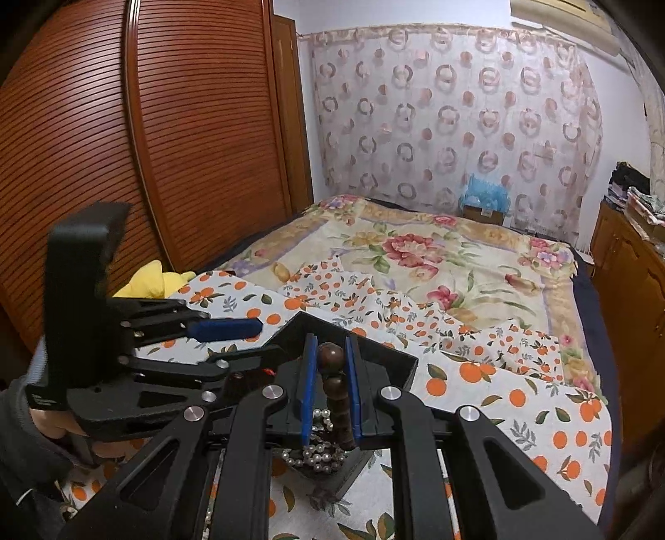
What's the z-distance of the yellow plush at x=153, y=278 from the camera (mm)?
581
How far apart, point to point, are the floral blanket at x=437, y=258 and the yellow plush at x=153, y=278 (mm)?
968
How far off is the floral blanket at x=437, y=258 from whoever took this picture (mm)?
934
